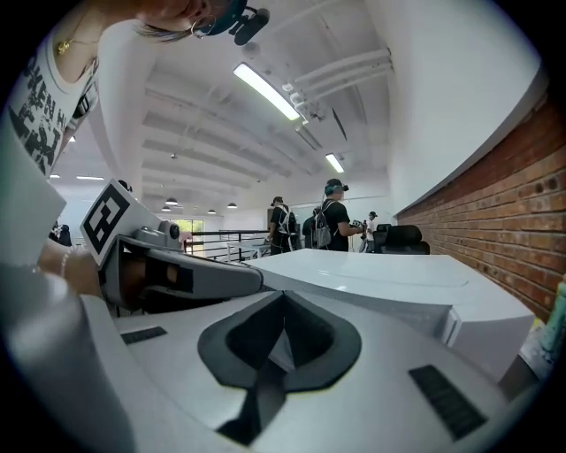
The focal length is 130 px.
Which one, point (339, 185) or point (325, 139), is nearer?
point (339, 185)

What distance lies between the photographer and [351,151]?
3239mm

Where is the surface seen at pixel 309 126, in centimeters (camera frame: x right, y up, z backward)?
(47.9, 188.1, -214.6)

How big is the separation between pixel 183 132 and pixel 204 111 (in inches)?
38.09

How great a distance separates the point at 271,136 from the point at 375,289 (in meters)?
4.07

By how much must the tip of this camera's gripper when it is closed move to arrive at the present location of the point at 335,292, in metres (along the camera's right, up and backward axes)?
(0.070, -0.031, -0.042)

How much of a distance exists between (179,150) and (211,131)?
51.74 inches

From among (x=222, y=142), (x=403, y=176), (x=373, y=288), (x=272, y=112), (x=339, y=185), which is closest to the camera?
(x=373, y=288)

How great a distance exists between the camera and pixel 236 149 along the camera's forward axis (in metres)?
3.69

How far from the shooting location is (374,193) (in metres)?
4.12

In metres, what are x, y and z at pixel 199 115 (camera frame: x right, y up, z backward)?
(-1.887, 2.435, -2.123)

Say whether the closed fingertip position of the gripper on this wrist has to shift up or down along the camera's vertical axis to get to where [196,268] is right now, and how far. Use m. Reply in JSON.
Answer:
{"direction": "up", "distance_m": 0.021}

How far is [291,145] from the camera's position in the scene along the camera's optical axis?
3.71 meters

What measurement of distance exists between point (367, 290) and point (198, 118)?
384.3 centimetres

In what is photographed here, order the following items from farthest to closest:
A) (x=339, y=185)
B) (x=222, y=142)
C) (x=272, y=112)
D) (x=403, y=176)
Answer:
(x=222, y=142), (x=272, y=112), (x=403, y=176), (x=339, y=185)

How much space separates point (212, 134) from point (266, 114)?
162.5 centimetres

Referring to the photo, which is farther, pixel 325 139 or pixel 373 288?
pixel 325 139

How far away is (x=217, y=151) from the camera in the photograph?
3.67m

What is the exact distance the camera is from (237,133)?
9.917 feet

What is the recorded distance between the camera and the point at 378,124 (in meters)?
2.03

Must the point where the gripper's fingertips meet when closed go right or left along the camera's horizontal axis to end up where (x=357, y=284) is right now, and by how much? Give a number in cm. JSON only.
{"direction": "right", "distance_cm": 10.5}

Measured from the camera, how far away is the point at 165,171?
146.99 inches

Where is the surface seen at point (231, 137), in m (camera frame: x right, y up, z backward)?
(-1.493, 2.456, -3.166)

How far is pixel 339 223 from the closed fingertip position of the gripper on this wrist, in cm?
133.3

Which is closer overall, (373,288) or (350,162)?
(373,288)

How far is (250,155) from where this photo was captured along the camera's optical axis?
161.71 inches

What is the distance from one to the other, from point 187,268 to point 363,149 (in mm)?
4270
